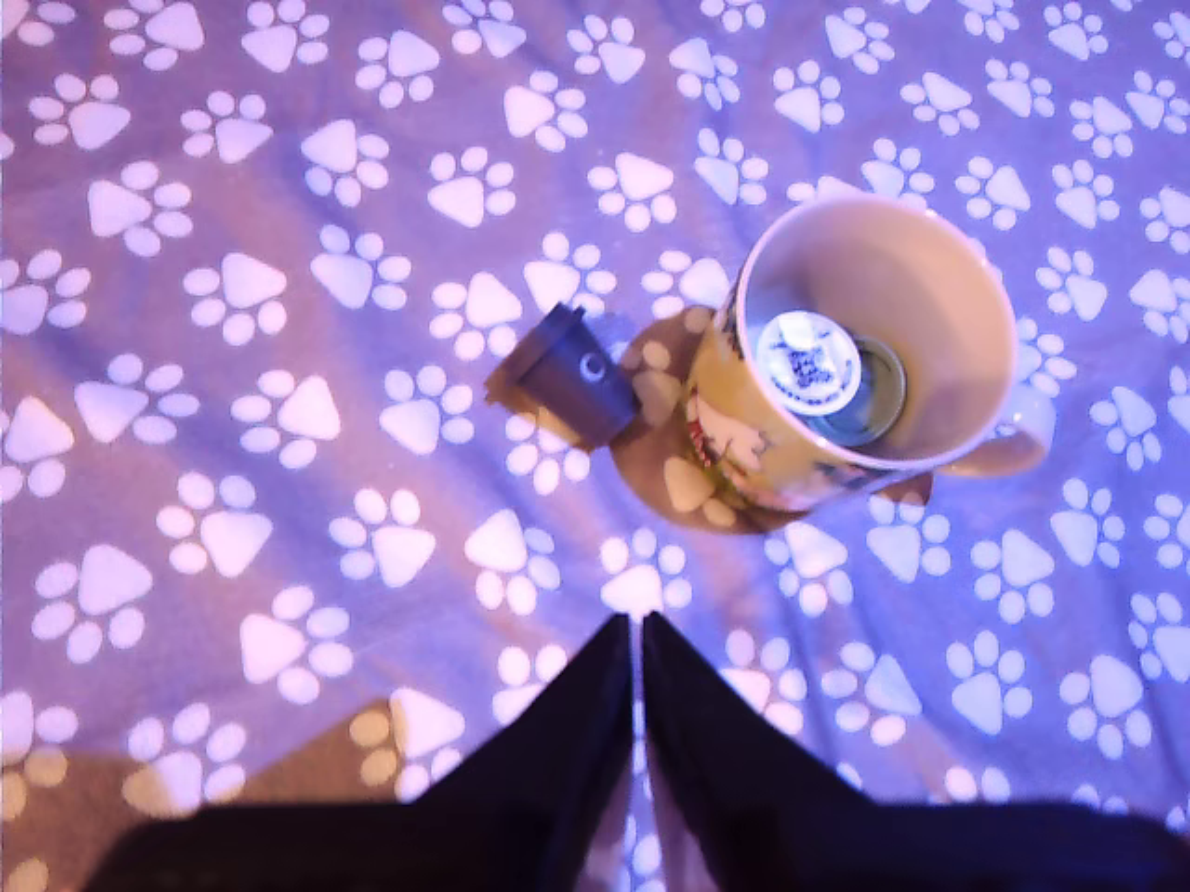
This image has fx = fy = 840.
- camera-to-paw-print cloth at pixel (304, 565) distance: 257mm
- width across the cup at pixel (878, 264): 93mm
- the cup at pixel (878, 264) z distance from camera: 262mm
